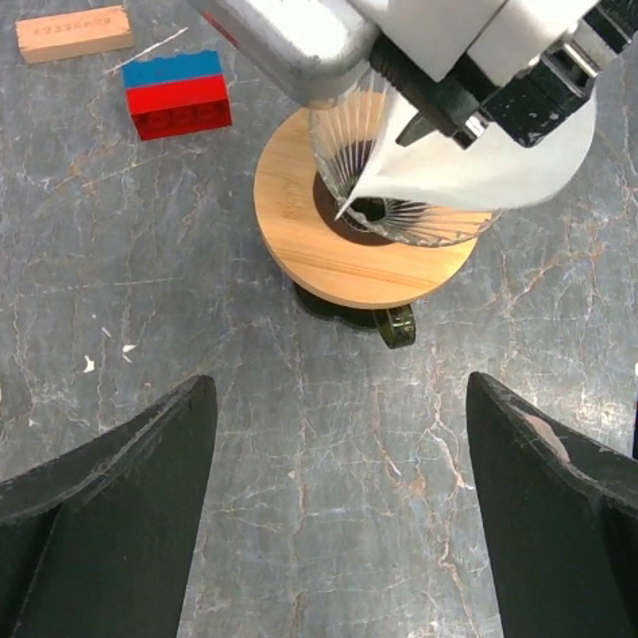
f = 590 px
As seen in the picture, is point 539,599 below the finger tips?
yes
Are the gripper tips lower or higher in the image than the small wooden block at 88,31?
lower
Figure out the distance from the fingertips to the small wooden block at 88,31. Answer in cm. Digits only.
37.7
